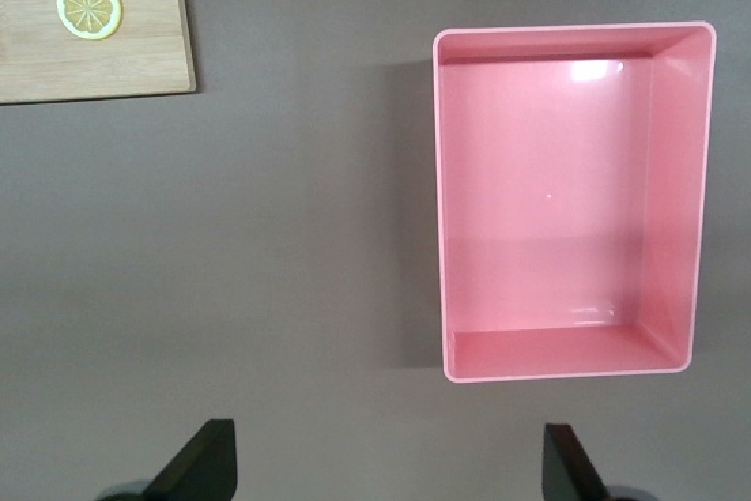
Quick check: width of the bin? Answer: Roughly 25.6 centimetres.
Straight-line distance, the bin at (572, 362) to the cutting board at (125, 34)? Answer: Roughly 55.0 centimetres.
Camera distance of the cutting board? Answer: Roughly 51.5 centimetres.
